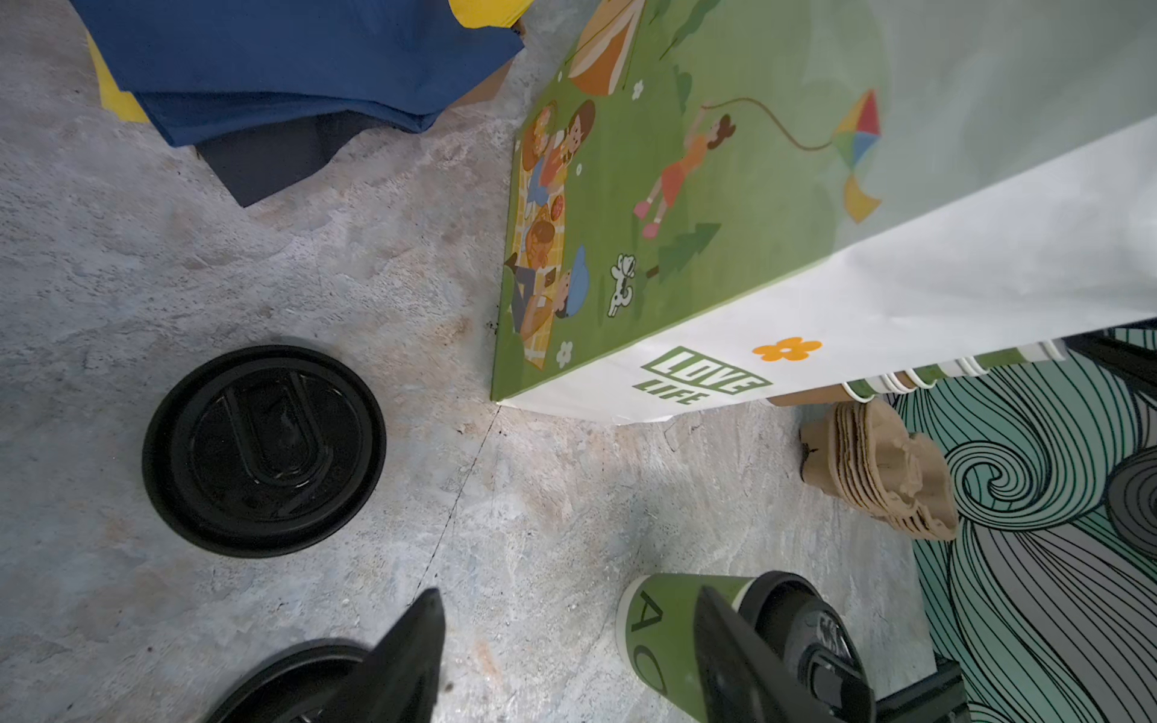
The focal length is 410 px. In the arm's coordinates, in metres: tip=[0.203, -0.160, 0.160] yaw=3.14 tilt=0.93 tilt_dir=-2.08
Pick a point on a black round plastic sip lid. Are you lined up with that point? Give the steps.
Black round plastic sip lid: at (267, 430)
Where the gripper would land if it went straight down: (407, 553)
Error right in the picture ≈ -0.070 m
Error up in the picture ≈ 0.052 m
Picture right, in the arm's axes = (cos(yaw), sin(yaw)) = (cos(3.14), sin(3.14)) = (-1.000, 0.002)
Picture up, in the arm's axes = (-sin(yaw), cos(yaw)) = (-0.002, -1.000)
Move = error right × picture right + error up × picture up = -0.070 × (-1.000, 0.002) + 0.052 × (-0.002, -1.000) = (0.070, -0.052) m
Target = tip + move = (0.203, -0.160) + (0.070, -0.052) = (0.273, -0.212) m
Distance to move = √(0.070² + (-0.052)²) = 0.087 m
Lined up (within 0.02 m)? 0.087 ≥ 0.02, so no
